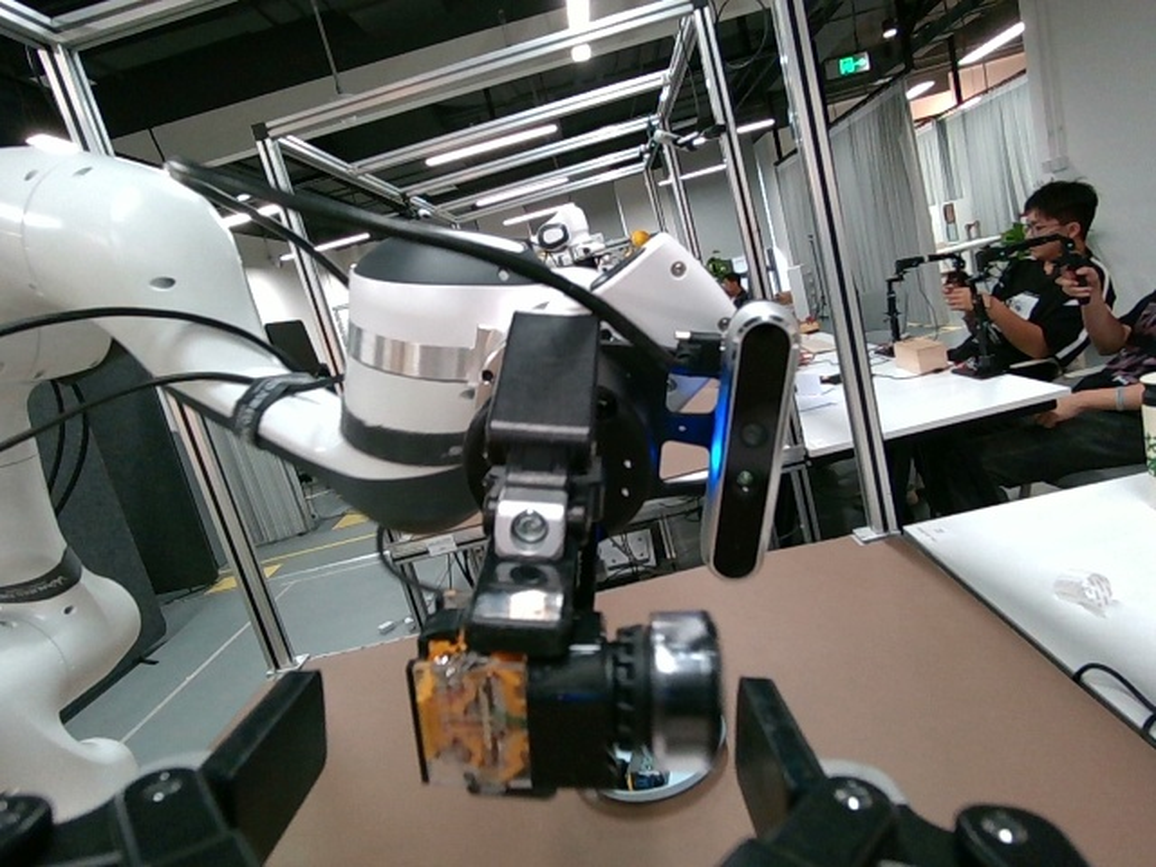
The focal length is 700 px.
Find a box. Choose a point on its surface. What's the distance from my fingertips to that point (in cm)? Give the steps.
Where the fingertips would meet: pixel (536, 690), depth ≈ 16.4 cm
Box: pixel (922, 353), depth ≈ 248.3 cm
Ahead = object depth − fingertip depth = 248.3 − 16.4 = 231.9 cm
Right of the fingertips ≈ 122.3 cm
Down from the fingertips ≈ -35.7 cm
Distance = √(ahead² + right² + down²) = √(231.9² + 122.3² + (-35.7)²) = 264.6 cm
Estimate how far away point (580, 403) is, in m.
0.234
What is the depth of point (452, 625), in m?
0.212
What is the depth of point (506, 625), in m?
0.195
